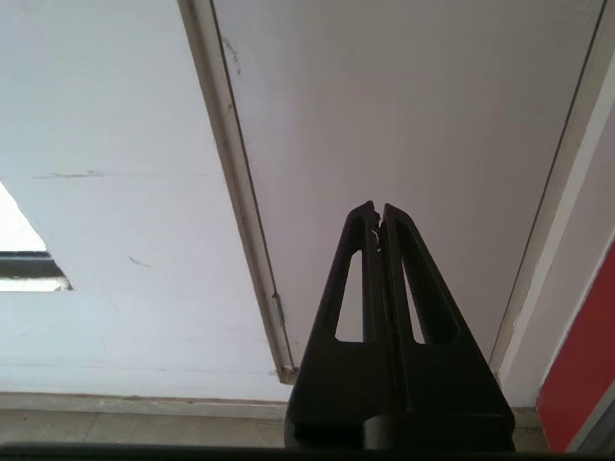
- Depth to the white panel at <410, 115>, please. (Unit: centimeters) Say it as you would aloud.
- Sixty-three centimetres.
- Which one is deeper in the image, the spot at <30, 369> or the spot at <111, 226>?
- The spot at <30, 369>.
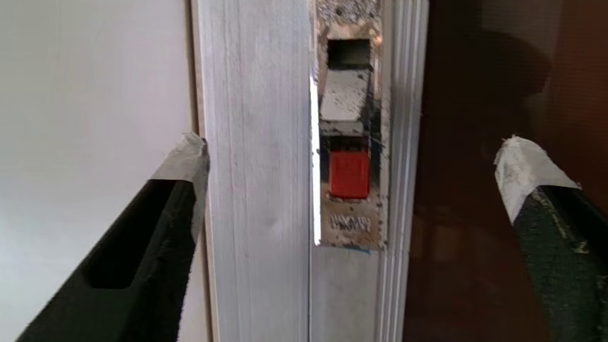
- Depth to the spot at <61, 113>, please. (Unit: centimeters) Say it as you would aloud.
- Forty-four centimetres.
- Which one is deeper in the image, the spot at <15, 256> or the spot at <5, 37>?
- The spot at <15, 256>.
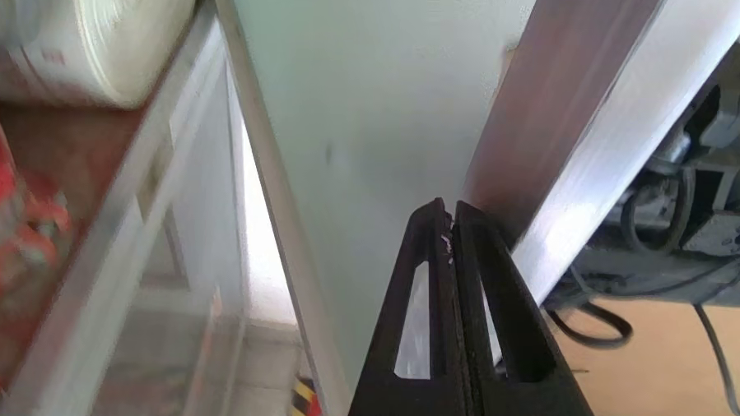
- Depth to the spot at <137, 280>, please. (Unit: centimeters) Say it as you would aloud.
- Forty-seven centimetres.
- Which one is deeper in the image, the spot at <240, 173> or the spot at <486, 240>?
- The spot at <240, 173>.
